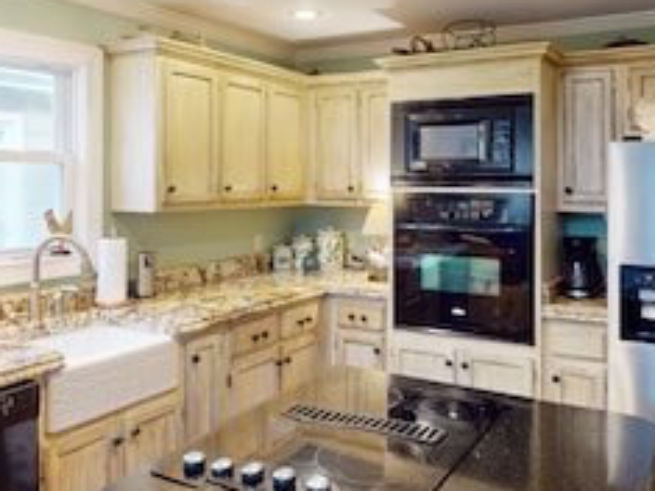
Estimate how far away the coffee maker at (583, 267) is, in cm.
363.5
